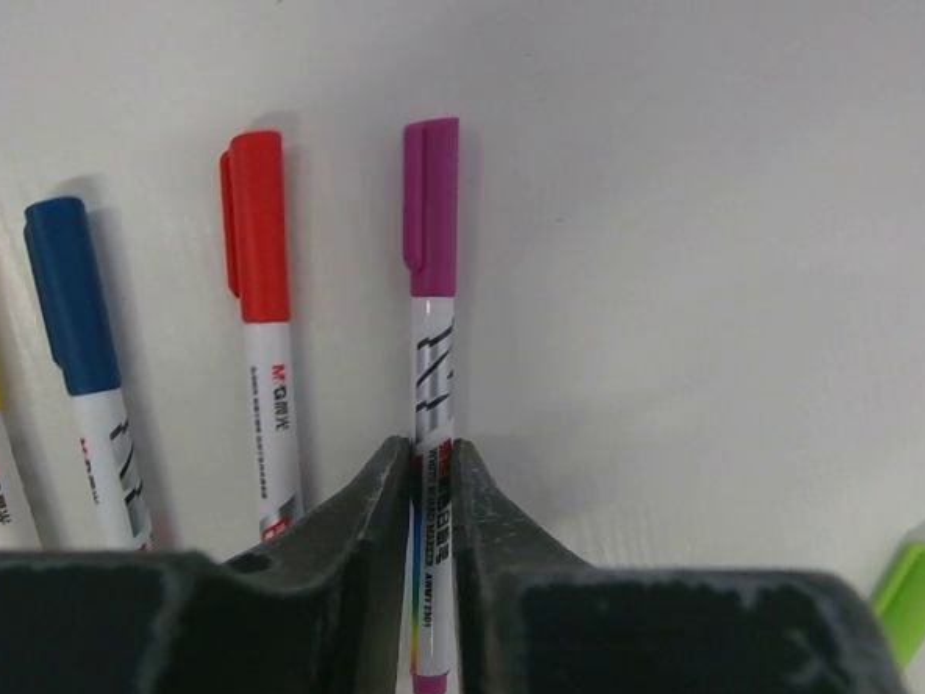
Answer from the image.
Q1. is the pen at (58, 235) on the gripper's right side
A1. nope

Q2. Question for the scene: gripper goes 4 cm ahead in its facing direction — is the pen at (58, 235) still beyond it?
A2. nope

Q3. What's the camera depth reading for the magenta cap at (433, 139)? Measure in cm.
A3. 13.4

